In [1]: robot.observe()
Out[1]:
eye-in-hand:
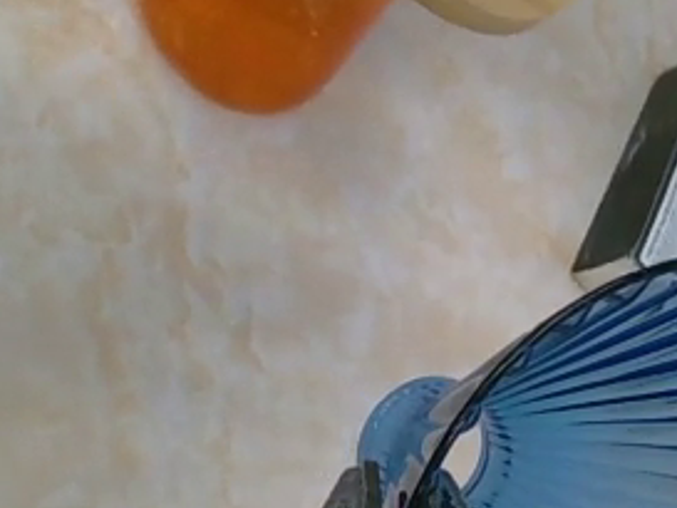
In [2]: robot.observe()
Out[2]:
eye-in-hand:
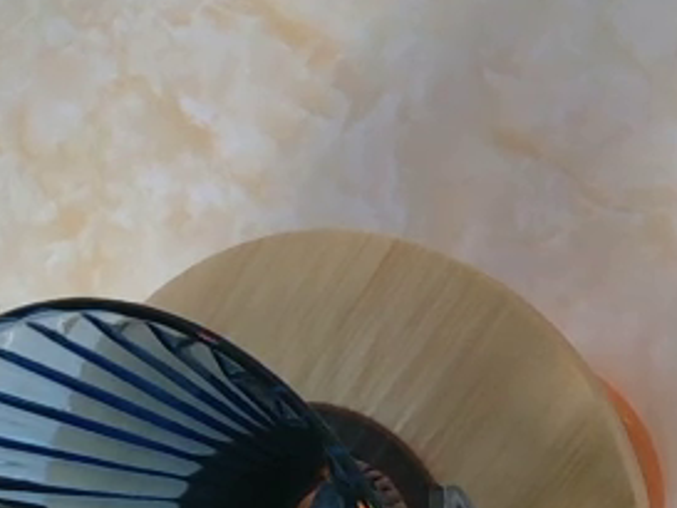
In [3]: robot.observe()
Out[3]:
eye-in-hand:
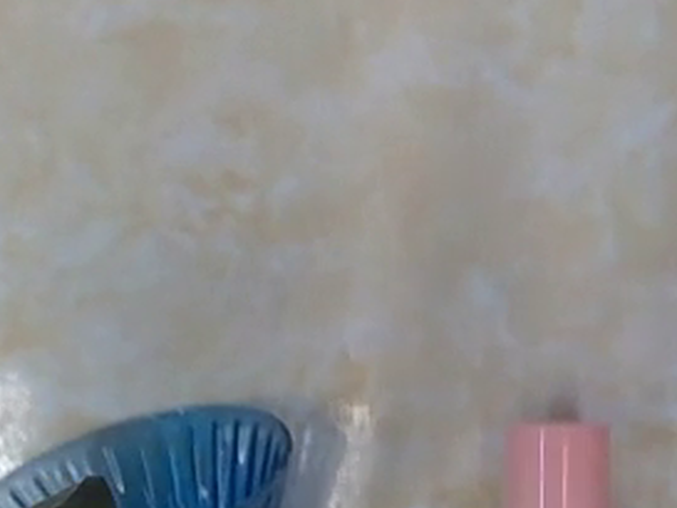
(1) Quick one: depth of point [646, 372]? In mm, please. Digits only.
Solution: 293
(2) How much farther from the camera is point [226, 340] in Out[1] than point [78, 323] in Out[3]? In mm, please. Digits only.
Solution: 49
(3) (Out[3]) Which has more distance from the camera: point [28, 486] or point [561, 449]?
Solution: point [28, 486]
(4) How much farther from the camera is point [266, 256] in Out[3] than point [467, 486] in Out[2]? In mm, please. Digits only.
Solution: 163
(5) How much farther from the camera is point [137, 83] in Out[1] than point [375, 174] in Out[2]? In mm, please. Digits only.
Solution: 54
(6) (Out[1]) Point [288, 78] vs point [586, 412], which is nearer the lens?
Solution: point [586, 412]
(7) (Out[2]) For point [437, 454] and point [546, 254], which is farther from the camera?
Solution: point [546, 254]
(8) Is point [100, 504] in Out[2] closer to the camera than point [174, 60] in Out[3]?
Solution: Yes.
